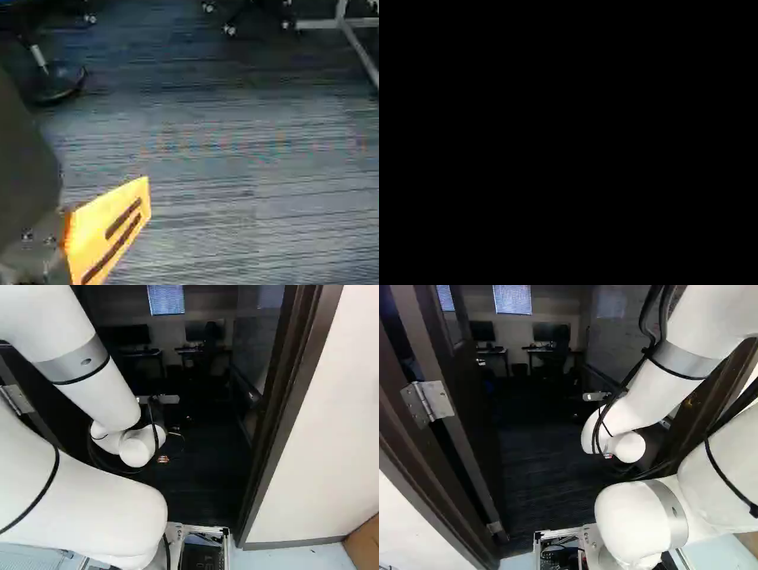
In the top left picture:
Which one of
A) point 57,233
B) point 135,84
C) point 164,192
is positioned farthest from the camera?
point 135,84

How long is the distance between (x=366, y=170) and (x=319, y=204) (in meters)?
0.255

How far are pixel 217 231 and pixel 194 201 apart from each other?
0.143m

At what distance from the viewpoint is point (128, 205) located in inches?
7.28

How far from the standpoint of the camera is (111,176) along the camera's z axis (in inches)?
52.11

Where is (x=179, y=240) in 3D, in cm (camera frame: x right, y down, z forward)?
(-2.3, 31.3, 109.7)

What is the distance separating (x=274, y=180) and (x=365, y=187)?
1.105ft

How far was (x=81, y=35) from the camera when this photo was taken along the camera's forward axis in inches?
83.90

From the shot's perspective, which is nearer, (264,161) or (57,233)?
(57,233)

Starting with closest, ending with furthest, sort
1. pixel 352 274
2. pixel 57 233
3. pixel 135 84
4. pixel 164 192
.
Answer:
pixel 57 233, pixel 352 274, pixel 164 192, pixel 135 84

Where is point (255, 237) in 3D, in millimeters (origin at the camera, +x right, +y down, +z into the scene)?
(217, 307, 1058)

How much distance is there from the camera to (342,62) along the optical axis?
5.354 feet

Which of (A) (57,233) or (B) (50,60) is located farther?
(B) (50,60)

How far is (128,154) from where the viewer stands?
1386 millimetres

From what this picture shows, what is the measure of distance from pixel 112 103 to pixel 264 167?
2.641 feet

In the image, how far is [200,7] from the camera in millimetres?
2282

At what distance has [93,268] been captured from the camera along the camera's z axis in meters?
0.153

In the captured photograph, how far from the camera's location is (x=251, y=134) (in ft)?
4.461

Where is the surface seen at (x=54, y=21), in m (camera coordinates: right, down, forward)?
(-0.874, -0.813, 2.305)

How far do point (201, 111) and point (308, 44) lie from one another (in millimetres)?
834

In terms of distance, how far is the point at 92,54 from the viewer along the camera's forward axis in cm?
195.7

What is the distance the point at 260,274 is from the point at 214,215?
0.248 metres

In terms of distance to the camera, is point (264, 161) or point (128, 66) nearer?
point (264, 161)
